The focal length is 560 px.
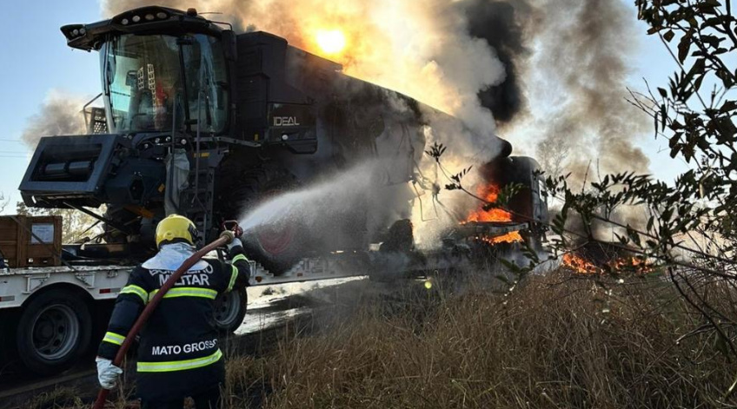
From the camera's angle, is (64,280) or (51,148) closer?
(64,280)

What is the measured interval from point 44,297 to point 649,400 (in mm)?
5625

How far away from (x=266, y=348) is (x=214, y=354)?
328 cm

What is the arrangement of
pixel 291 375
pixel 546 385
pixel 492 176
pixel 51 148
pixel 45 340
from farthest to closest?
pixel 492 176, pixel 51 148, pixel 45 340, pixel 291 375, pixel 546 385

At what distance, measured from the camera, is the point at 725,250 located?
2688mm

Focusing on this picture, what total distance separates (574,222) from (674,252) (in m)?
0.37

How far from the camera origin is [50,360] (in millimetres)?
5823

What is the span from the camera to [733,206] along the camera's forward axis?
2028mm

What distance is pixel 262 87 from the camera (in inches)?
333

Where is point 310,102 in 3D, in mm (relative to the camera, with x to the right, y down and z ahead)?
(-931, -1655, 8985)

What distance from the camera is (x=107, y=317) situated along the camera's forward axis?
21.5 feet

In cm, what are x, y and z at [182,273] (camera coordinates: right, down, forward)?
(-109, 40, 330)

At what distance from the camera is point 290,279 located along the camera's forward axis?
863cm

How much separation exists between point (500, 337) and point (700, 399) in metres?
1.24

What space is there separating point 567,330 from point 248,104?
6.22 meters

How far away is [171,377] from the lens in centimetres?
319

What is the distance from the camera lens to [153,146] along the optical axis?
770cm

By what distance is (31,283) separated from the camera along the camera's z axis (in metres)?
5.64

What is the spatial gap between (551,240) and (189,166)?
636cm

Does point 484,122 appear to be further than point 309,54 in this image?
Yes

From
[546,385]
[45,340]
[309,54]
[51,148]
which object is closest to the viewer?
[546,385]

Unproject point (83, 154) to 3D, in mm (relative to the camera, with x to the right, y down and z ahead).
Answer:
(-3729, -661, 7339)

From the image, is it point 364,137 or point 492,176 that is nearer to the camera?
point 364,137
